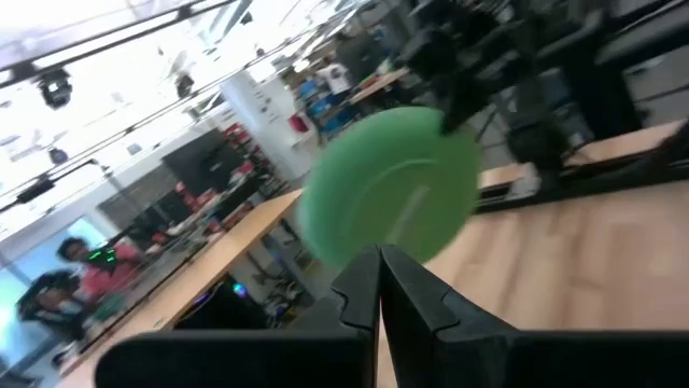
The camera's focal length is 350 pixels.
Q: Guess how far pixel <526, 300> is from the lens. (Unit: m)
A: Looks like 0.492 metres.
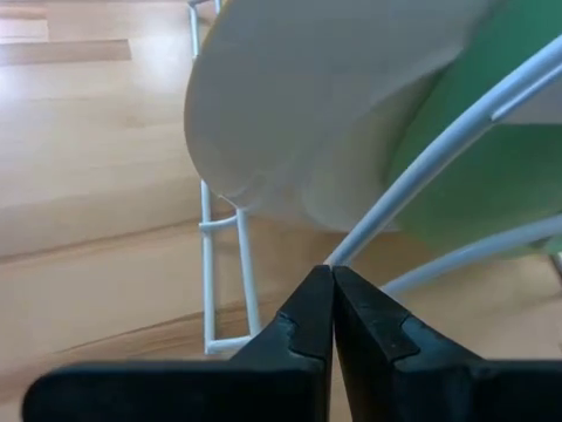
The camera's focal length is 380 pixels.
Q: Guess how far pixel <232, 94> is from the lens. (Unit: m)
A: Looks like 0.109 metres.
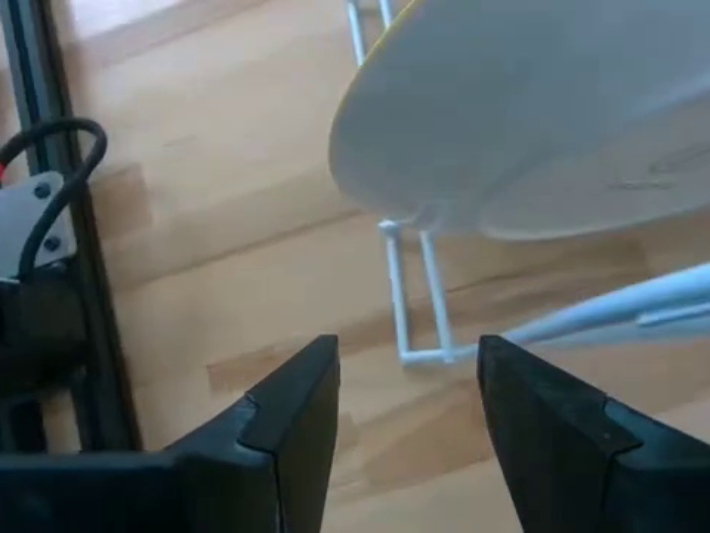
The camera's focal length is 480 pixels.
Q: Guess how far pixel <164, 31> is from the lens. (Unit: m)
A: Looks like 0.295 metres.
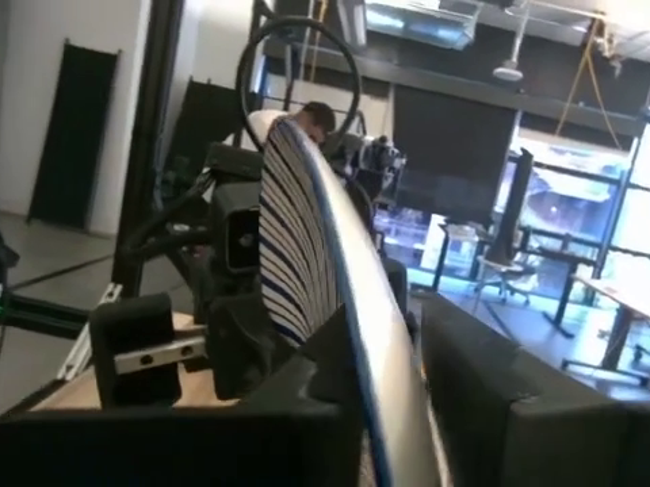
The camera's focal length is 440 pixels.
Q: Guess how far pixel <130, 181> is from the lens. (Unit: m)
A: Looks like 0.672 metres.
